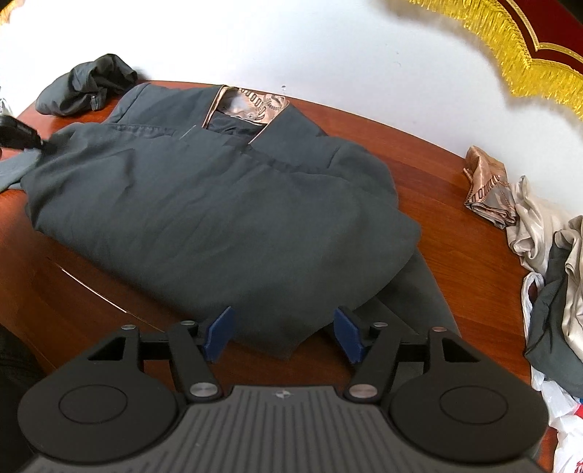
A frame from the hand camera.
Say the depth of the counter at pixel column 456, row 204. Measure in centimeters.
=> approximately 43.9 cm
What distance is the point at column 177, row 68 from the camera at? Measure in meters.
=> approximately 0.550 m
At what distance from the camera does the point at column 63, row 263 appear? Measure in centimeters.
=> approximately 30.6 cm
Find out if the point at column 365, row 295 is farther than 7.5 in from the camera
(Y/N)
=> Y
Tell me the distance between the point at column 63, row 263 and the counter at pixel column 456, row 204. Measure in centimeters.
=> approximately 67.8 cm
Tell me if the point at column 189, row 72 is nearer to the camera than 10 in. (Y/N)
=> N
